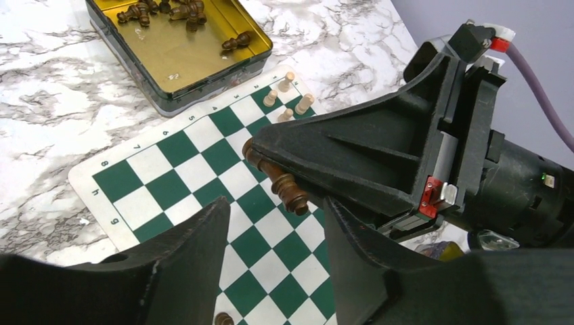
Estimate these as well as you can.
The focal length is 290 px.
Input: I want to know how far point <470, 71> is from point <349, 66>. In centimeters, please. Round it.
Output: 38
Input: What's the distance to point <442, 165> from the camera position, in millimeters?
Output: 140
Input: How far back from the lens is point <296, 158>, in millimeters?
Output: 140
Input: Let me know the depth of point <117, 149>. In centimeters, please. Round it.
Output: 33
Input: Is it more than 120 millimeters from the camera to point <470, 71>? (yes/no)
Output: yes
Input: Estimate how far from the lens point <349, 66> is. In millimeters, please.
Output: 522
